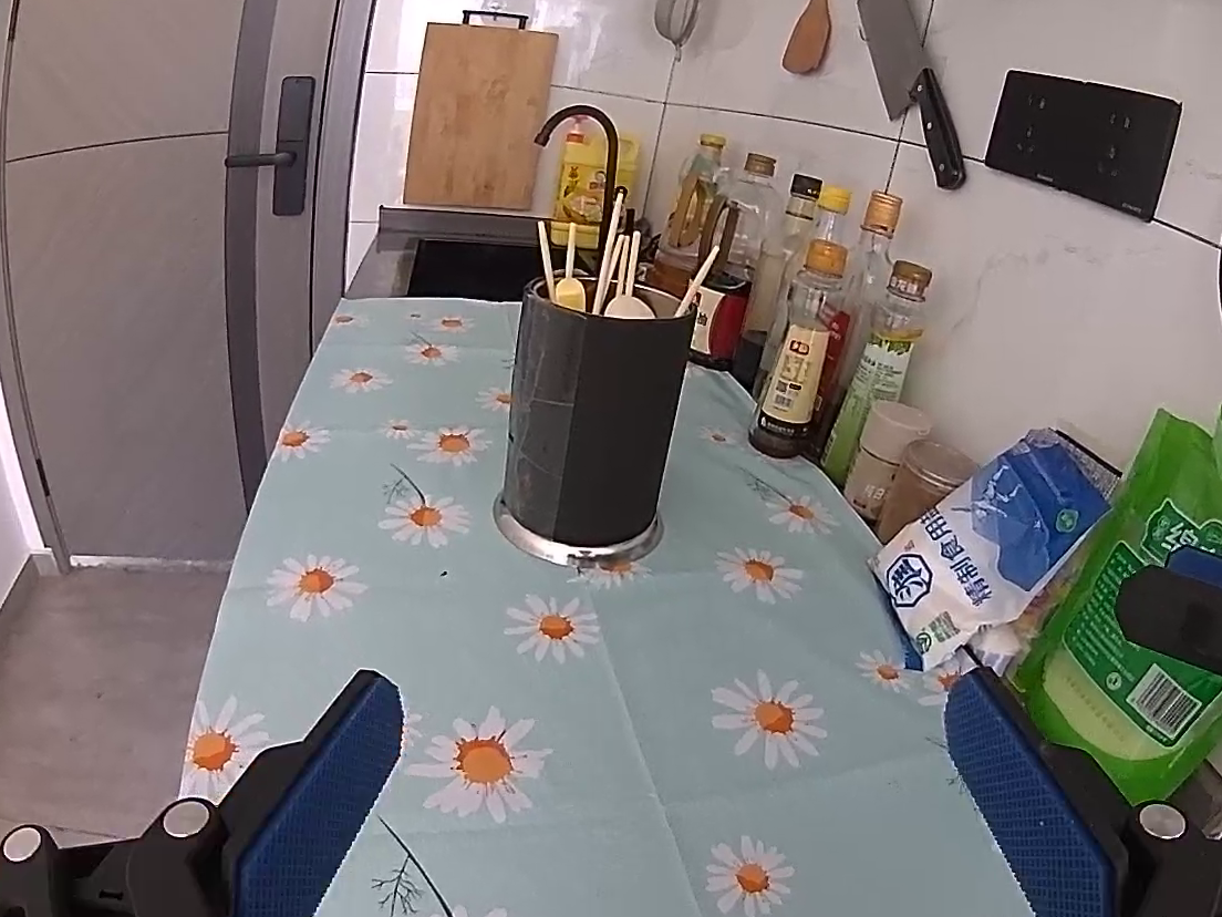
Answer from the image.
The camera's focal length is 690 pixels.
Toward the cleaver, the black utensil holder near (598, 383) must move in the image in this vertical direction: up.
With the black utensil holder near (598, 383) as the reference, the cleaver lies to the right in the picture.
